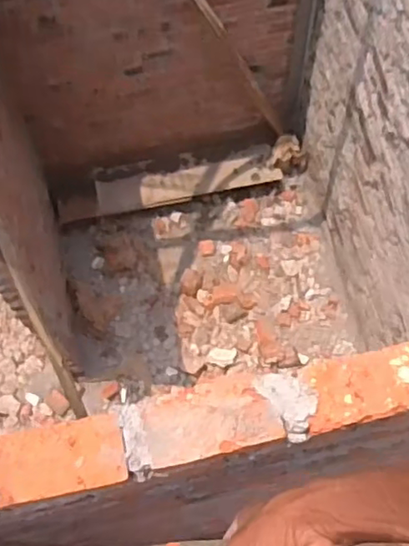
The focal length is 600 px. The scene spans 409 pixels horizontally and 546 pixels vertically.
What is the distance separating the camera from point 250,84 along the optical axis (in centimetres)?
283.8

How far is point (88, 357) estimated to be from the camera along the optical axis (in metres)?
2.734

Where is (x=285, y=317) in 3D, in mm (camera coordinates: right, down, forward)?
(371, 219, 2762)

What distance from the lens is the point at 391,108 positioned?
2068mm

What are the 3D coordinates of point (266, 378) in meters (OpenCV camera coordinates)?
(0.073, 0.126, 0.694)

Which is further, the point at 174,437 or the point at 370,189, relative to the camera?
the point at 370,189

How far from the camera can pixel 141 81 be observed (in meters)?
2.757

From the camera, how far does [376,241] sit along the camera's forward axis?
2327mm

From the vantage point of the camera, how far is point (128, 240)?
2954 millimetres

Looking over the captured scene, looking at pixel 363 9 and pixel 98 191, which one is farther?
pixel 98 191

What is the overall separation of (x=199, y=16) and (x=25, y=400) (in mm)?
1677

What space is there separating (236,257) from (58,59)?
3.505 feet

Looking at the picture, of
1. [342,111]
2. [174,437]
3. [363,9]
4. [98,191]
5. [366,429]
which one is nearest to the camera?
[174,437]

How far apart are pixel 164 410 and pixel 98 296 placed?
2170mm

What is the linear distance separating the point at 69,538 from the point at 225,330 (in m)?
1.705

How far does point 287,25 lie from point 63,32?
85.9 centimetres

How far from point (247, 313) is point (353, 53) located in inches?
42.44

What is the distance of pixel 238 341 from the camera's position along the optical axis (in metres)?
2.730

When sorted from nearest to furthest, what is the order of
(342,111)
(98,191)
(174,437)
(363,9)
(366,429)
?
(174,437), (366,429), (363,9), (342,111), (98,191)

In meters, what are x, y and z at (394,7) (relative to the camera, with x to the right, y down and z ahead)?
(0.544, -0.723, 1.935)

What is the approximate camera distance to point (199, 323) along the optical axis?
9.089 ft

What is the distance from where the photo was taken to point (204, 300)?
9.190ft

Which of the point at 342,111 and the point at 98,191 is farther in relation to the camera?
the point at 98,191
